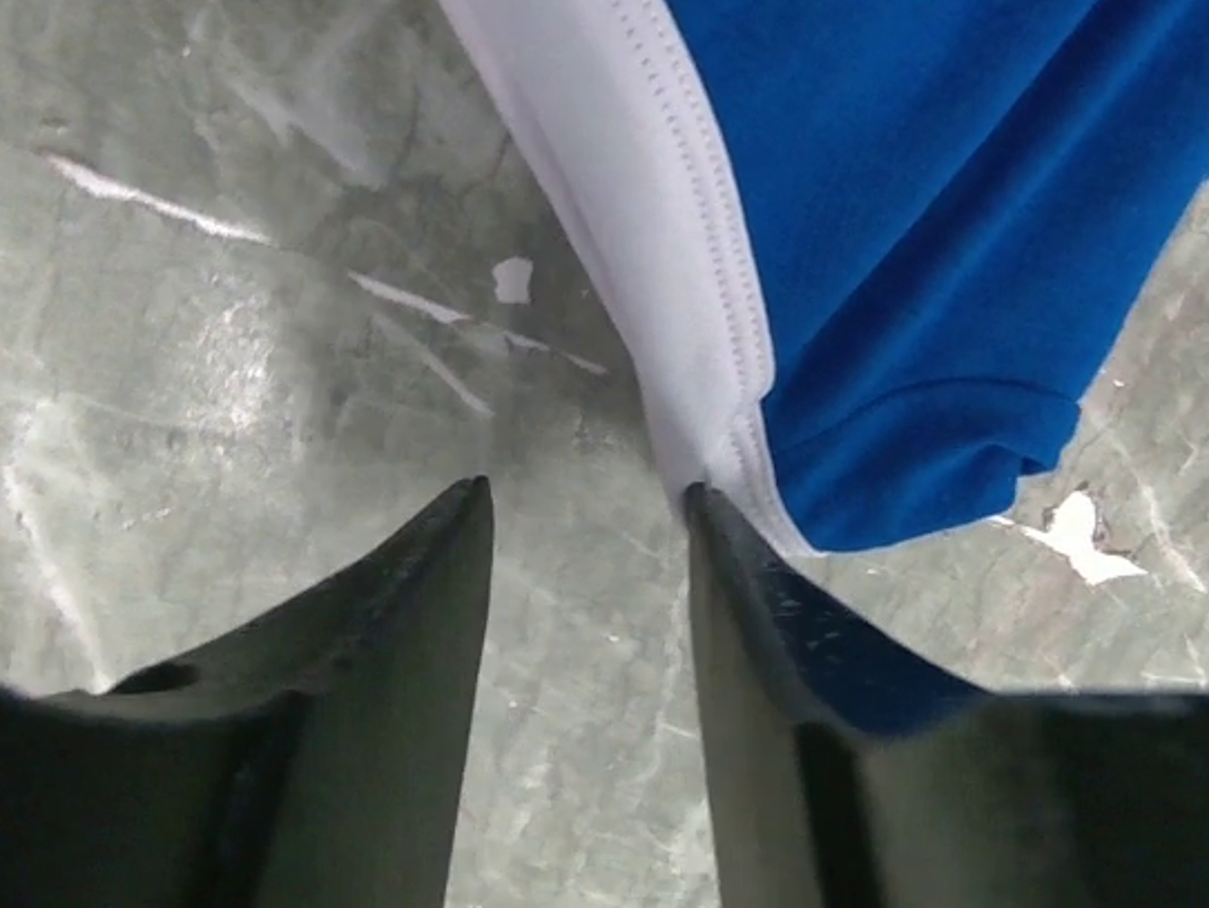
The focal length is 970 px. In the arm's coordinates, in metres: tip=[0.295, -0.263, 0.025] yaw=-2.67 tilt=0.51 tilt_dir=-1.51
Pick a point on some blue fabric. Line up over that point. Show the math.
Blue fabric: at (1004, 27)
Going straight down, the gripper lands at: (577, 456)
Error right in the picture ≈ 0.060 m
Error up in the picture ≈ 0.068 m
Picture right, in the arm's axes = (cos(yaw), sin(yaw)) = (cos(-2.67), sin(-2.67)) = (-0.891, -0.454)
Picture up, in the arm's axes = (-sin(yaw), cos(yaw)) = (0.454, -0.891)
Move = error right × picture right + error up × picture up = 0.060 × (-0.891, -0.454) + 0.068 × (0.454, -0.891) = (-0.023, -0.088) m
Goal = tip + move = (0.295, -0.263) + (-0.023, -0.088) = (0.272, -0.351) m
Length of the move = √((-0.023)² + (-0.088)²) = 0.091 m
Already lined up (within 0.02 m)? 0.091 ≥ 0.02, so no
